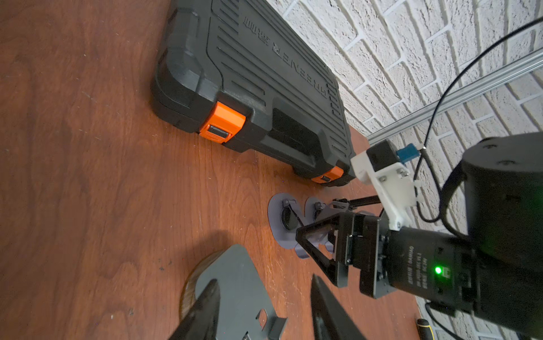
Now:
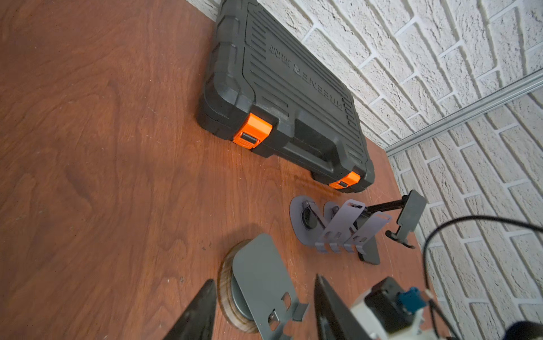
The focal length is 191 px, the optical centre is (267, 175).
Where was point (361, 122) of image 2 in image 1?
[345, 110]
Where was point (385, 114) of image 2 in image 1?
[369, 101]
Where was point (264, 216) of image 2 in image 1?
[237, 221]
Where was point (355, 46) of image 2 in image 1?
[342, 25]
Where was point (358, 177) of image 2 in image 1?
[341, 171]
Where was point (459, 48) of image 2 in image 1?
[446, 32]
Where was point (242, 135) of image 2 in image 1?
[209, 128]
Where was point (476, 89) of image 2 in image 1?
[459, 77]
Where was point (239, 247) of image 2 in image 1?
[207, 263]
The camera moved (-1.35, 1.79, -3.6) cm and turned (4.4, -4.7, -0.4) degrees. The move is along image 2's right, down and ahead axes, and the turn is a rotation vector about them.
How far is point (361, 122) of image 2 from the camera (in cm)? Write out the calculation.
Same point in image 1: (345, 110)
Lens distortion: small
Without the rotation = (345, 110) rotated by (-4.4, 4.7, 0.4) degrees = (362, 124)
Parallax in y = 124 − 122 = 2 px, too small to triangulate
Depth ≈ 68.9 cm
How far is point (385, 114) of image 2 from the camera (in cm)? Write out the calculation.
Same point in image 1: (369, 101)
Lens distortion: small
Without the rotation = (369, 101) rotated by (-4.4, 4.7, 0.4) degrees = (387, 115)
Parallax in x = 387 − 385 = 2 px, too small to triangulate
Depth ≈ 65.8 cm
